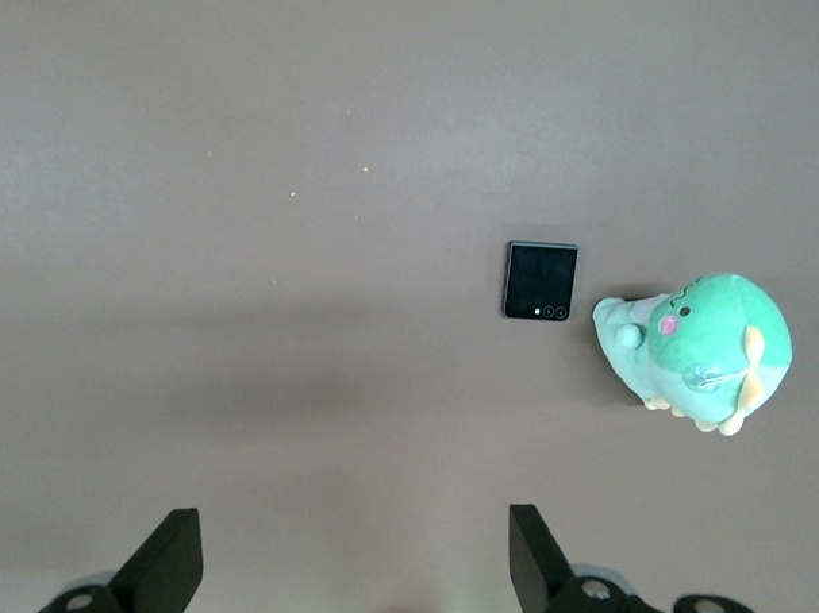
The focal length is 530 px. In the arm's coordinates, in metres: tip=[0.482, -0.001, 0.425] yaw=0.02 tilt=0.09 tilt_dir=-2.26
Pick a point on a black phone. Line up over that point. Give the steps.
Black phone: pixel (541, 269)
Going straight down, the gripper lands at: (399, 307)
Error right in the image ≈ 0.153 m
Error up in the image ≈ 0.042 m
Image right, in the arm's axes = (cos(yaw), sin(yaw)) = (cos(0.02), sin(0.02)) = (1.000, 0.020)
Image up, in the arm's axes = (-sin(yaw), cos(yaw)) = (-0.020, 1.000)
Move = error right × image right + error up × image up = 0.153 × (1.000, 0.020) + 0.042 × (-0.020, 1.000) = (0.152, 0.045) m
Target = tip + move = (0.482, -0.001) + (0.152, 0.045) = (0.634, 0.044) m
Length of the move = √(0.152² + 0.045²) = 0.159 m
Already lined up (within 0.02 m)? 0.159 ≥ 0.02, so no
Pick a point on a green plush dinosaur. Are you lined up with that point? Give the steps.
Green plush dinosaur: pixel (703, 351)
Going straight down, the gripper lands at: (399, 307)
Error right in the image ≈ 0.246 m
Error up in the image ≈ -0.011 m
Image right, in the arm's axes = (cos(yaw), sin(yaw)) = (cos(0.02), sin(0.02)) = (1.000, 0.020)
Image up, in the arm's axes = (-sin(yaw), cos(yaw)) = (-0.020, 1.000)
Move = error right × image right + error up × image up = 0.246 × (1.000, 0.020) + (-0.011) × (-0.020, 1.000) = (0.246, -0.006) m
Target = tip + move = (0.482, -0.001) + (0.246, -0.006) = (0.728, -0.007) m
Length of the move = √(0.246² + (-0.006)²) = 0.246 m
Lined up (within 0.02 m)? 0.246 ≥ 0.02, so no
